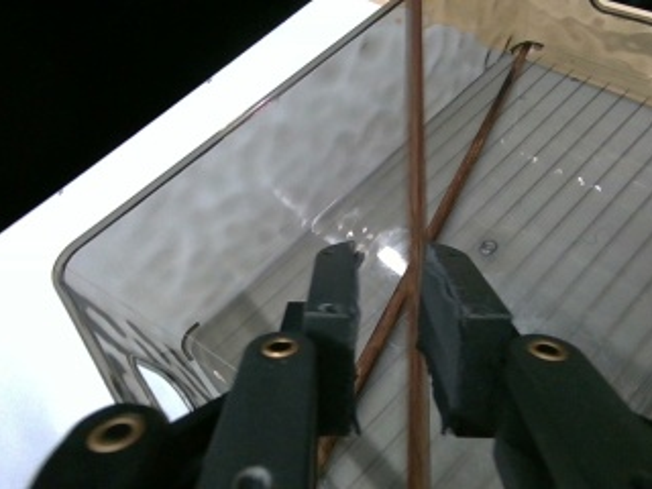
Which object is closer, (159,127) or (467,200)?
(467,200)

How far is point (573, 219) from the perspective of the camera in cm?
18.9

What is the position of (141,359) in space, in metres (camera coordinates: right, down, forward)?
(-0.061, 0.038, 0.149)

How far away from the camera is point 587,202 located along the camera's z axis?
19.1cm

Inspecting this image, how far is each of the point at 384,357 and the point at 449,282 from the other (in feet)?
0.34

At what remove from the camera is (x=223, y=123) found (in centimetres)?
28.9

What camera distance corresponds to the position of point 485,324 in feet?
0.23

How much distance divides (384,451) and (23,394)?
18.0cm

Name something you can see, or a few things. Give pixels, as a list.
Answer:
- thin brown chopstick [416, 123]

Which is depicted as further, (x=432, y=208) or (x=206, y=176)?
(x=432, y=208)

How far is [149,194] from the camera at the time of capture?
157mm

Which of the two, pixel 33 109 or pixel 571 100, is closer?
pixel 571 100

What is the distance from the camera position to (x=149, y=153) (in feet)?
0.96

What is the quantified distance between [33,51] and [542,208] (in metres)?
0.56

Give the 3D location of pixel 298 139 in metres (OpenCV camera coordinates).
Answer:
(-0.011, -0.045, 0.189)

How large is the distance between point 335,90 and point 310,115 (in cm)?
1.5

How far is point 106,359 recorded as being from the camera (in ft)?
0.41

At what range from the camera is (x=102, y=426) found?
0.06m
